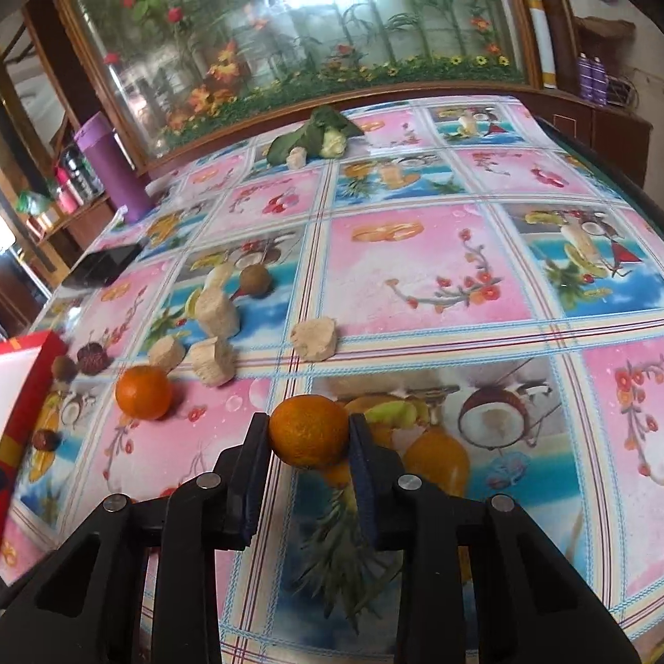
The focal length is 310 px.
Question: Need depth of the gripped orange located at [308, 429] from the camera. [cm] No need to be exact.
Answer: Around 10 cm

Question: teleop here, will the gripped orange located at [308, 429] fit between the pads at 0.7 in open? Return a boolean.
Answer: False

